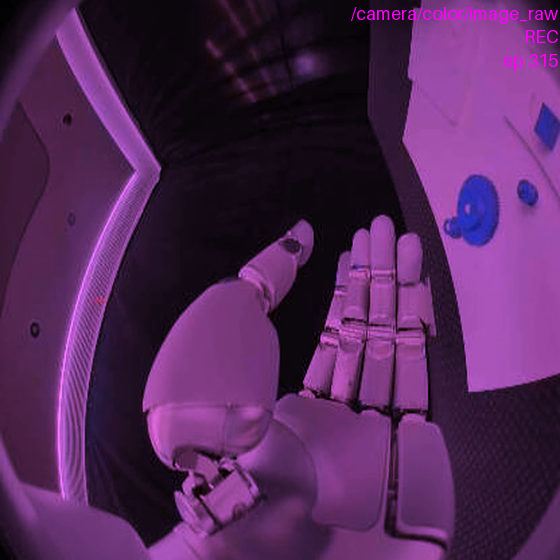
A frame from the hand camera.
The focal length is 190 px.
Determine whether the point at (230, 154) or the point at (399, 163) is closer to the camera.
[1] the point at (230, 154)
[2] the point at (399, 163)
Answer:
2
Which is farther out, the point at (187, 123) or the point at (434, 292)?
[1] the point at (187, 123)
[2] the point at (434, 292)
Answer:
1
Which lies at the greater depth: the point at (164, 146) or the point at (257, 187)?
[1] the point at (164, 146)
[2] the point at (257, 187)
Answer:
1
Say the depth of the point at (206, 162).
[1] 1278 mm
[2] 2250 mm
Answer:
1
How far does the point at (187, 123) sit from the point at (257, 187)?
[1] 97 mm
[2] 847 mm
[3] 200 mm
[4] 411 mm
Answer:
2
